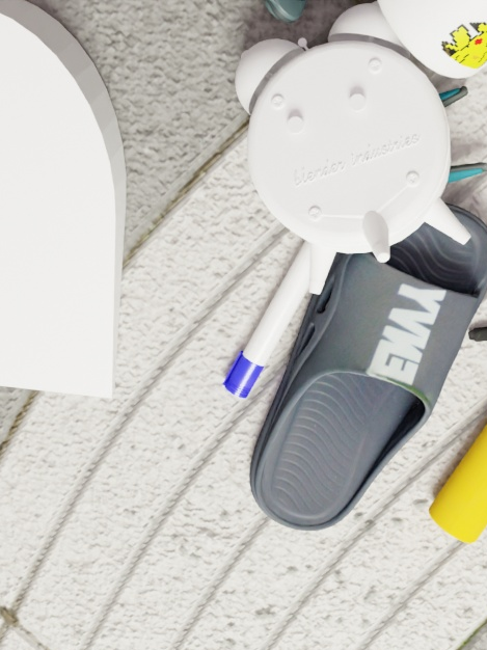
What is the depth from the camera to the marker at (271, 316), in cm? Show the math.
Edges: (310, 248), (228, 391)
True span across the view ≈ 11.6 cm
Span in the image = √((310 - 228)² + (391 - 248)²) = 165 px
Focal length ≈ 950 px
Distance = focal length · true span / span in the image = 950 · 11.6 / 165 = 66.8 cm
